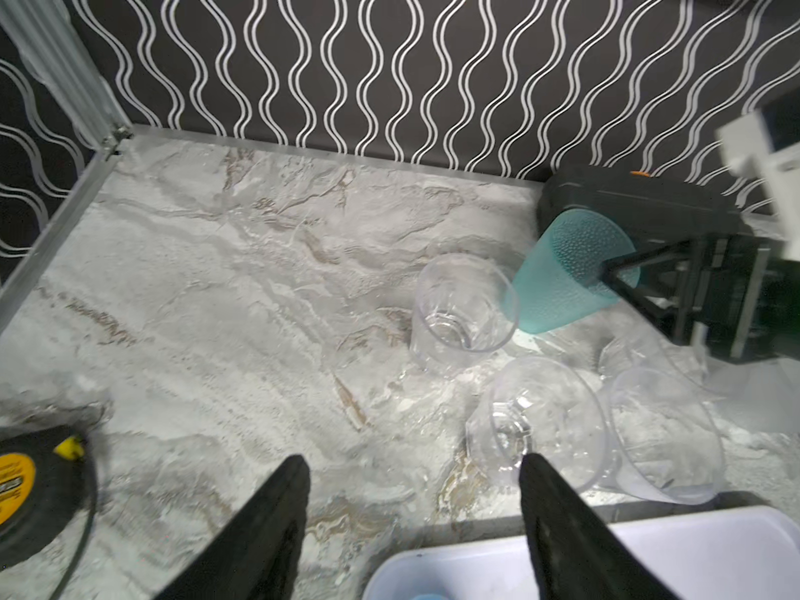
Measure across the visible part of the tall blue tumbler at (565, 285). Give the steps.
Real size ~ 12.4 cm
Edges: (531, 333), (613, 222)
Size in pixels = sqrt((613 - 531)**2 + (333 - 222)**2) = 138 px
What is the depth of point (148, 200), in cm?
36.1
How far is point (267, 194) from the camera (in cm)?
39.4
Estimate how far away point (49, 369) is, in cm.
26.6
